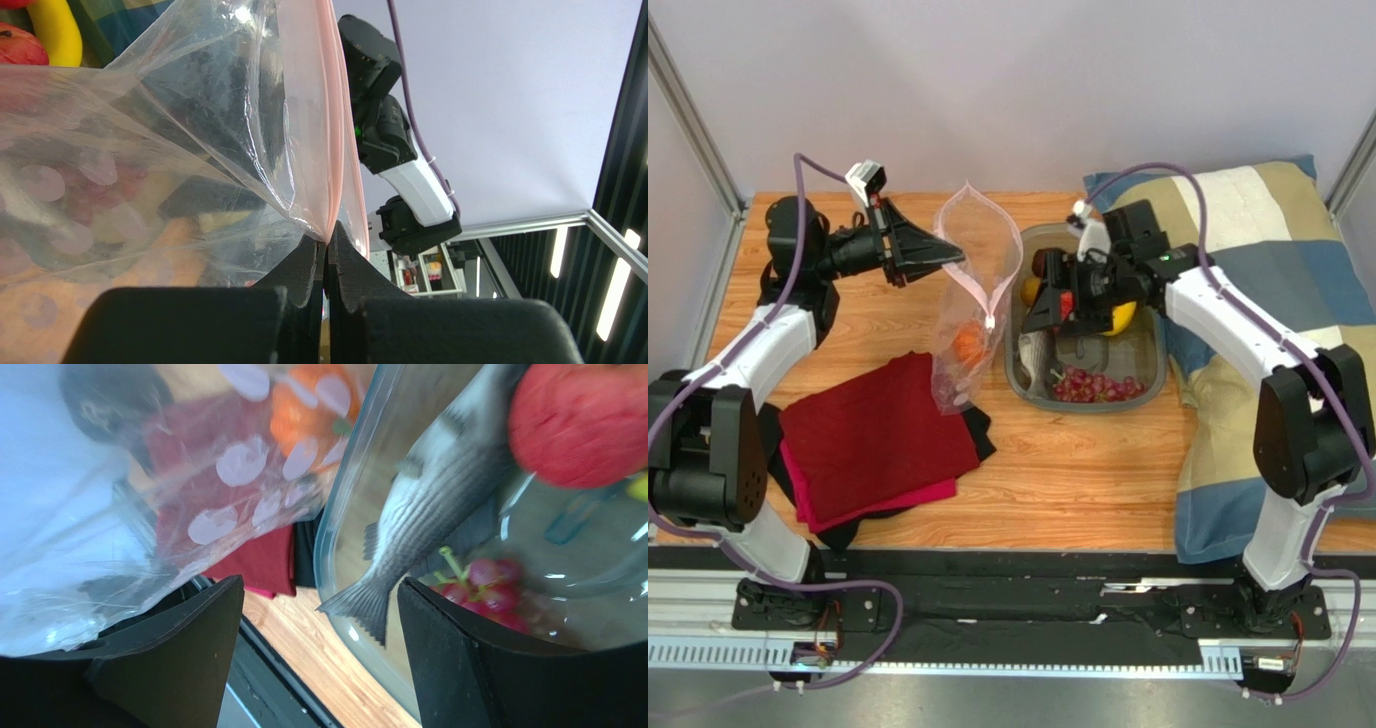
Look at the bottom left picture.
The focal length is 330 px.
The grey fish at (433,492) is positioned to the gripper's right.
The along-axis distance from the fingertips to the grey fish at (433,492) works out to 78 mm.
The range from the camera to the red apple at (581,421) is 140 mm.
